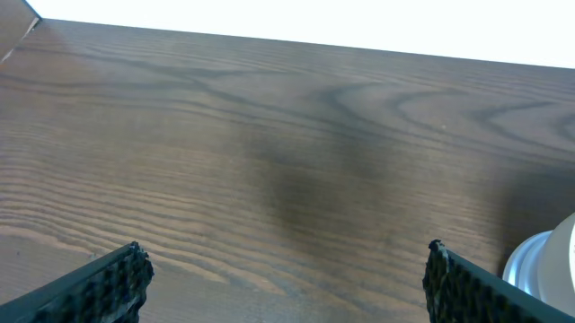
The surface at (446, 288) has a depth from the camera of 3.4 in.
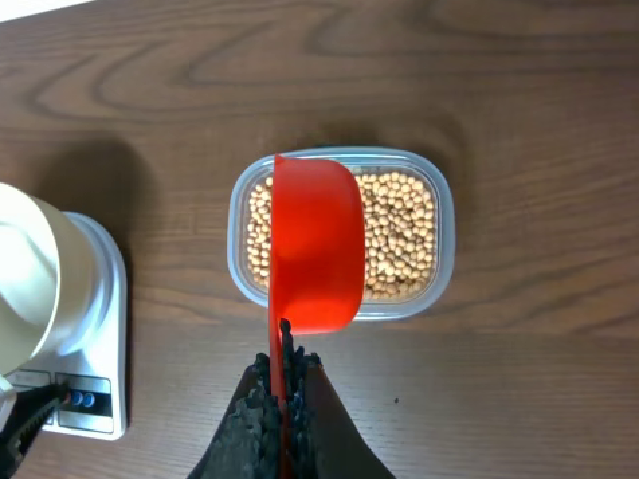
The surface at (577, 446) has a depth from the camera of 13.4 in.
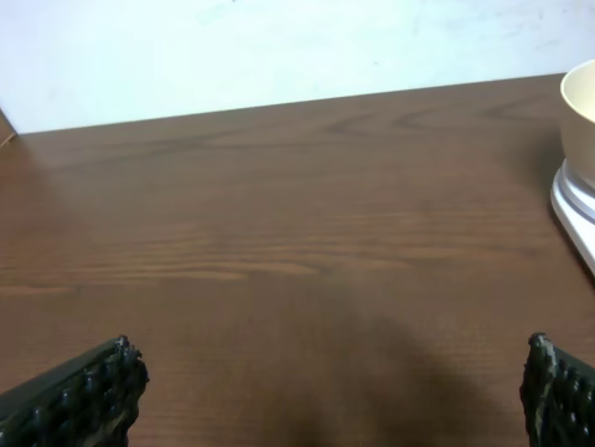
The surface at (317, 293) has a depth from the camera of 12.2 in.
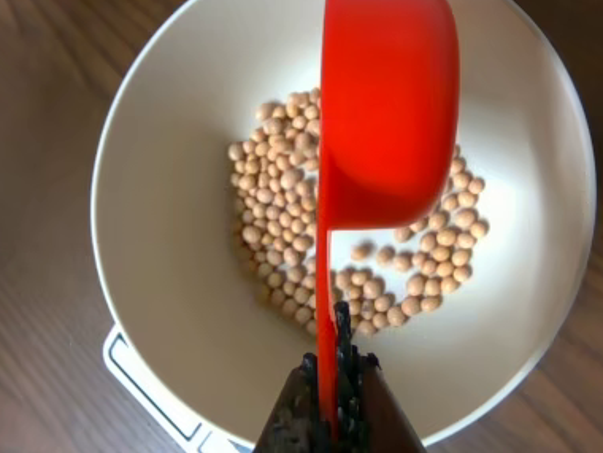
The surface at (418, 162) has a depth from the camera of 3.9 in.
